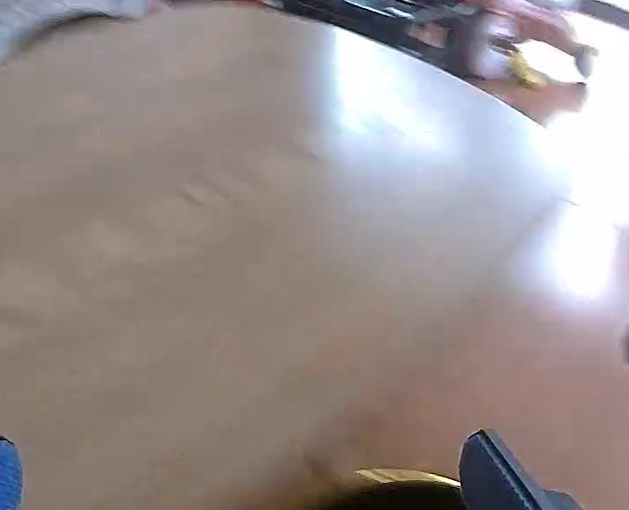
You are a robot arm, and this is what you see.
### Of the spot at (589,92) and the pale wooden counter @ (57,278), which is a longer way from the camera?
spot at (589,92)

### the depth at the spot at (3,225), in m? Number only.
0.279

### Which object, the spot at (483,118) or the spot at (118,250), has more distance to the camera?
spot at (483,118)

